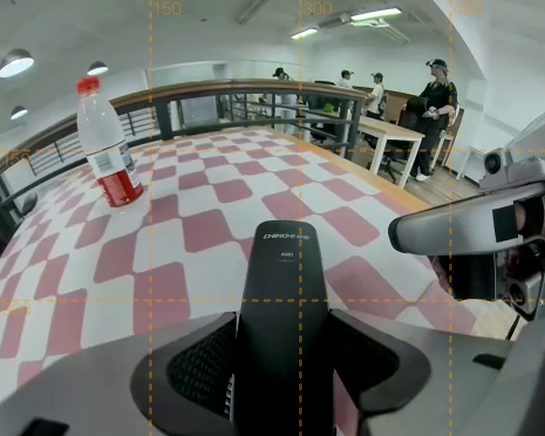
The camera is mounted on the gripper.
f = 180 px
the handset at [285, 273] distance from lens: 11.4 centimetres
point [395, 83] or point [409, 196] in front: Point [409, 196]
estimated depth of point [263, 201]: 30.3 centimetres
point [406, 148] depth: 171.0 centimetres
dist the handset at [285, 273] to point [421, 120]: 267.9 centimetres
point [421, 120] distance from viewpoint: 161.9 centimetres
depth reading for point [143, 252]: 20.9 centimetres
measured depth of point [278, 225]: 13.8 centimetres
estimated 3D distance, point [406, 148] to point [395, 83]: 306.8 centimetres
